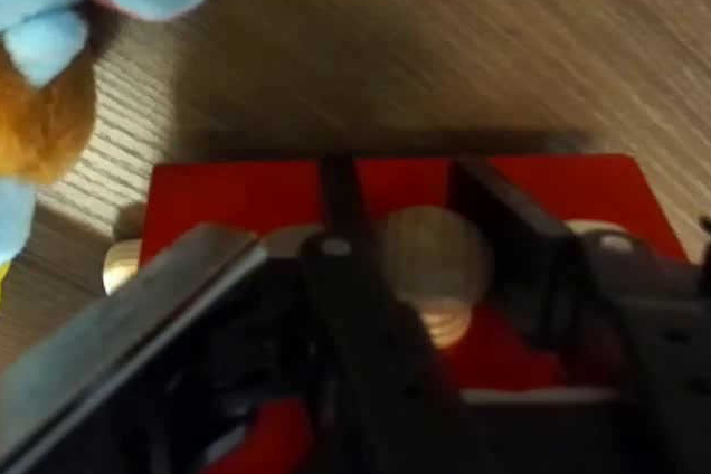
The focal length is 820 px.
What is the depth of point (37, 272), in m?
0.246
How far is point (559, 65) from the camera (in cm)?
19.2
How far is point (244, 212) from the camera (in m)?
0.186
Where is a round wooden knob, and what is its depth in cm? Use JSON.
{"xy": [437, 257], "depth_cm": 15.7}
